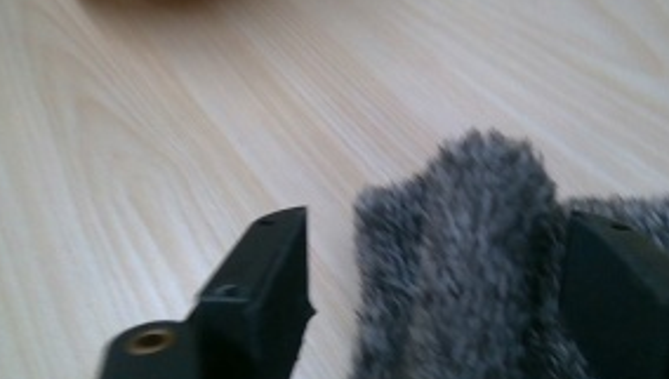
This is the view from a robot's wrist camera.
In this image, the depth of the cloth at (500, 337) is roughly 95 millimeters.
Depth comparison of the spot at (57, 356) and the spot at (531, 344): the farther is the spot at (57, 356).
The estimated distance from the spot at (448, 175) to the cloth at (500, 337) is 40 millimeters.
The segment joining the spot at (474, 182) and the spot at (448, 62) has a length of 89 millimeters.
The spot at (448, 62) sits deeper in the scene than the spot at (448, 175), by 70 millimeters.
